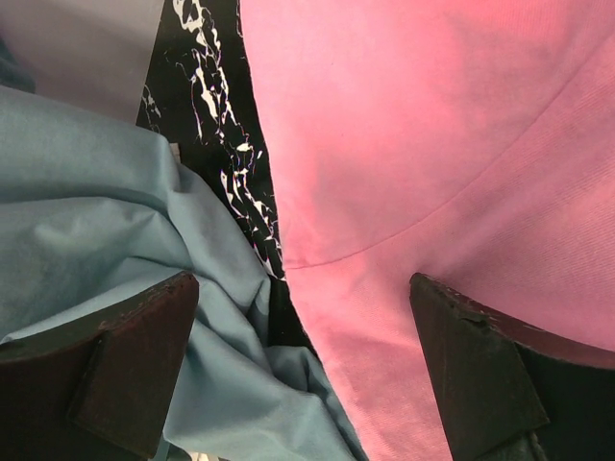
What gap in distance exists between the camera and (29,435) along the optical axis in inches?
2.48

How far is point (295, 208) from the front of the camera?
168 millimetres

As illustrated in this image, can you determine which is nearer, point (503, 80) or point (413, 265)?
point (503, 80)

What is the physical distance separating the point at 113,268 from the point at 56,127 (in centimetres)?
11.1

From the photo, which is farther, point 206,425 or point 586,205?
point 206,425

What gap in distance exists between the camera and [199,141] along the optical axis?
262mm

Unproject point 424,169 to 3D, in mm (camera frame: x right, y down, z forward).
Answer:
(40, -22, 129)

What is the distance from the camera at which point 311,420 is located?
19.1 cm

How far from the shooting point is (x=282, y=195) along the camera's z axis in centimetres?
17.3

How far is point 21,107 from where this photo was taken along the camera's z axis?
180 mm

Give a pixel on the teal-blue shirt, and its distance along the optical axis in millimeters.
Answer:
(106, 221), 237 millimeters

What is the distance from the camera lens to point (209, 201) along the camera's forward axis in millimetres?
243

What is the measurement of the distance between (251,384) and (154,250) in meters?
0.12

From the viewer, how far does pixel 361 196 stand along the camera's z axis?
0.15 metres

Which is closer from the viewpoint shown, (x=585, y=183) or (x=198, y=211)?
(x=585, y=183)

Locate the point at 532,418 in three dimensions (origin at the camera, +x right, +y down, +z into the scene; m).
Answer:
(0.043, 0.036, 0.072)

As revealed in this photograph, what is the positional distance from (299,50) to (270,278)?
12.8cm

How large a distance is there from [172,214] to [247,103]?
0.09 metres
